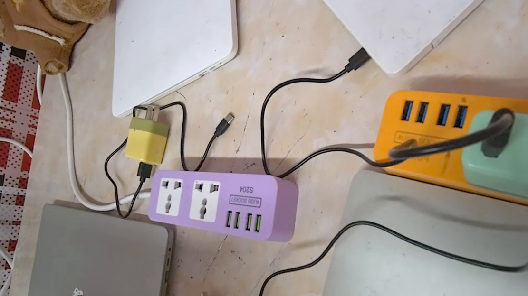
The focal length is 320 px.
[INFO] the purple power strip @ (235, 204) physical width: 0.048 m
[INFO] larger camera distance the purple power strip @ (235, 204) or the orange power strip @ (428, 117): The purple power strip
